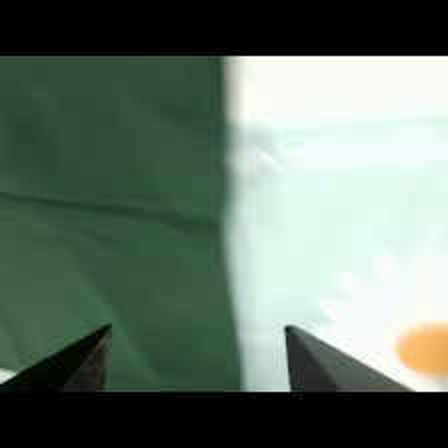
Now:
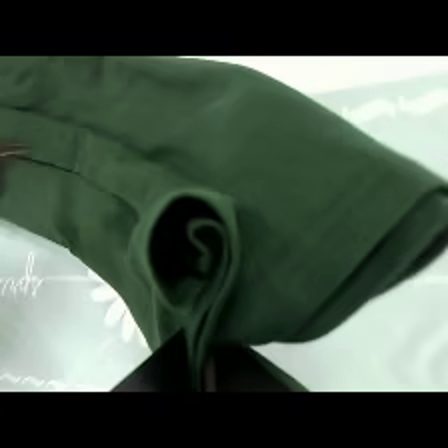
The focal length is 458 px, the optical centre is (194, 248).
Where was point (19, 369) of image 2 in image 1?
out of view
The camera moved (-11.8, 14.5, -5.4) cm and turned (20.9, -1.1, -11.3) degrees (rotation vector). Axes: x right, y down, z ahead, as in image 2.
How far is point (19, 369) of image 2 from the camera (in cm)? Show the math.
Same point in image 1: out of view, so can't triangulate
Depth by eye ≈ 51.1 cm
